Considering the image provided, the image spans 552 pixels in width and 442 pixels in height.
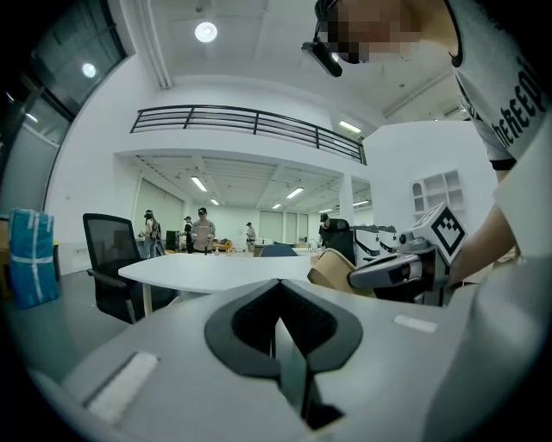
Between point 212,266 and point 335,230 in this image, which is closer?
point 212,266

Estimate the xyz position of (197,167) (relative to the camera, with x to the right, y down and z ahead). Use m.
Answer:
(-2.048, -1.284, 2.900)

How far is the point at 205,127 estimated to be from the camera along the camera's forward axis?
2204mm

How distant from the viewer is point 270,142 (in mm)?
2327

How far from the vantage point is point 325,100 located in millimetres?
3038

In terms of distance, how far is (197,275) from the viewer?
0.484 m

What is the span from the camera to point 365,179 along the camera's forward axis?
9.909 ft

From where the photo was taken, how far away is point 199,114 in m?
2.145

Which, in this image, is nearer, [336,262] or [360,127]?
[336,262]

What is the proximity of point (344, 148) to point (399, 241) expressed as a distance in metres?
2.694

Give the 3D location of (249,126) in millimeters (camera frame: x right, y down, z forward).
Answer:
(-618, -1975, 2438)

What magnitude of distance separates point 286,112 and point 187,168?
10.051 feet

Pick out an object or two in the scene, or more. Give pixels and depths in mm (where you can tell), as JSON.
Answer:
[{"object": "black railing", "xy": [251, 123], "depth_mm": 2447}, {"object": "black office chair", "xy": [116, 260]}]

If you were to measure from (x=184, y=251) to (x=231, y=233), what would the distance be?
2283 mm

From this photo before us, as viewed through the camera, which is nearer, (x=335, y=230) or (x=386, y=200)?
(x=335, y=230)

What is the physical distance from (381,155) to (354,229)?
90.12 inches

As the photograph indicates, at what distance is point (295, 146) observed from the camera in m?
2.466

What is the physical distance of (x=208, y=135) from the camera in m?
2.012
